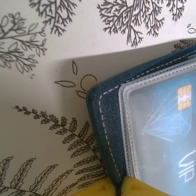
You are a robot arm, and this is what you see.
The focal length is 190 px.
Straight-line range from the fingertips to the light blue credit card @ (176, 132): 39 millimetres.
